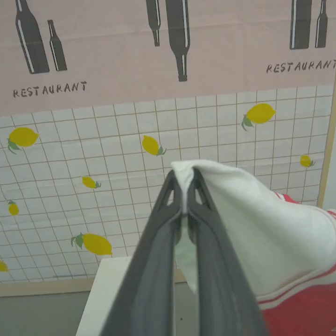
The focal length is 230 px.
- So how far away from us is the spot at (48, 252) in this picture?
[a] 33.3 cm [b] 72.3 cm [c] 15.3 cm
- [b] 72.3 cm
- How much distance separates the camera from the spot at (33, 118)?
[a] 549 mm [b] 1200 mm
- [a] 549 mm
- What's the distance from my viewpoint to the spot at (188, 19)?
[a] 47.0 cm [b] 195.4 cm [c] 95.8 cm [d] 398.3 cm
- [a] 47.0 cm
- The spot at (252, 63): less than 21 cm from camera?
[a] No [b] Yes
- [a] No
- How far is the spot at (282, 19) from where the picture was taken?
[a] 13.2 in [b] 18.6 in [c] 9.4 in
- [b] 18.6 in
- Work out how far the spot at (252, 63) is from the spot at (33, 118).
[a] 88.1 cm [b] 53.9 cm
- [b] 53.9 cm
